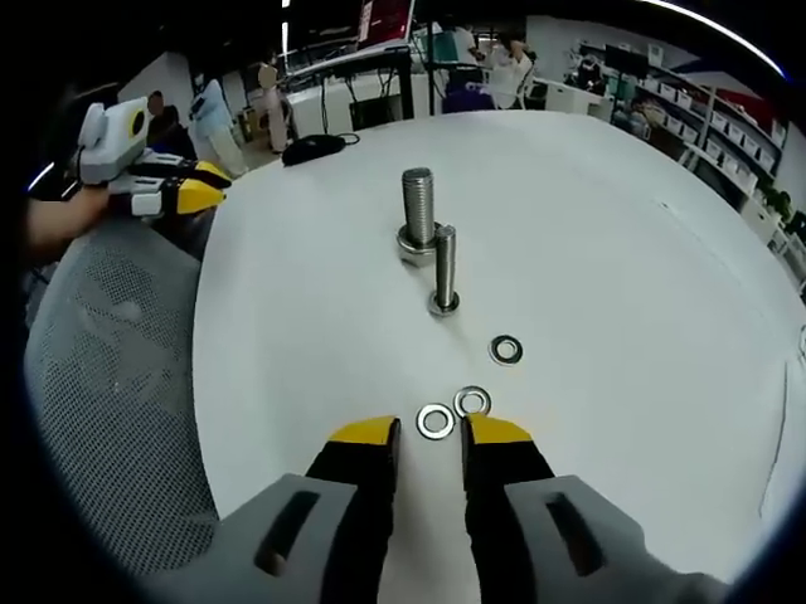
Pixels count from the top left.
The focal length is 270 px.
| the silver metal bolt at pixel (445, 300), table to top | 59mm |
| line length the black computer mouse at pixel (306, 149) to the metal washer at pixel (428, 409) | 419mm |
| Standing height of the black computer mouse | 31mm |
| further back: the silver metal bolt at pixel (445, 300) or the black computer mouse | the black computer mouse |
